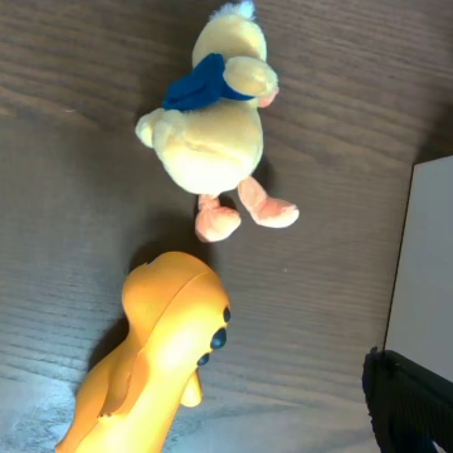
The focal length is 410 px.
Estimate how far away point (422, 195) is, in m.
0.300
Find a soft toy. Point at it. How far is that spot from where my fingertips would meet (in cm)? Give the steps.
Where the fingertips would meet: pixel (165, 372), depth ≈ 9.5 cm
Soft toy: pixel (204, 134), depth ≈ 23.6 cm
Forward = object depth - fingertip depth = 23.6 - 9.5 = 14.1 cm
Right of the fingertips ≈ 2.1 cm
Down from the fingertips ≈ -8.7 cm
Straight-line distance = sqrt(forward^2 + right^2 + down^2) = sqrt(14.1^2 + 2.1^2 + (-8.7)^2) = 16.7 cm
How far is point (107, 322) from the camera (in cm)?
28.6
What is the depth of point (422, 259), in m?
0.287
